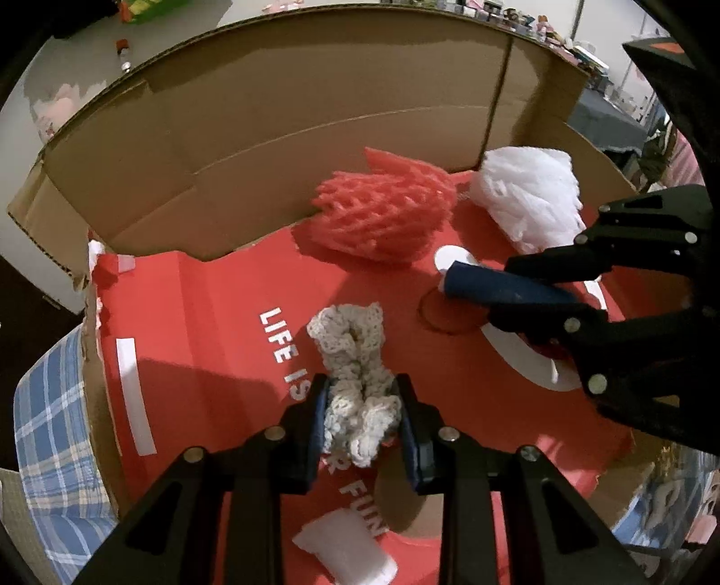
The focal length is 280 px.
(1) depth from camera for the cardboard box at (315, 113)
Measure in millimeters.
Solution: 116
(2) Check whether the distance from the camera to point (203, 305) is below 300 mm. (yes/no)
Solution: yes
(3) What's the length of the vector from the cardboard box at (315, 113) to point (435, 283) in millimeters?
Solution: 121
(4) Check the photo: how much farther is point (430, 163) than point (178, 295) in millimeters?
Solution: 52
(5) How far away does point (435, 283) sit from the point where this was shot in millimeters?
Solution: 164
(6) How far off is point (398, 245) from whoever took this picture in millimeters?
Solution: 144
(7) Estimate how far from the lens point (390, 250) is. Measure in millimeters.
Solution: 148
(8) I want to know how far point (195, 153) is from the camera. Measure in millimeters.
Solution: 102
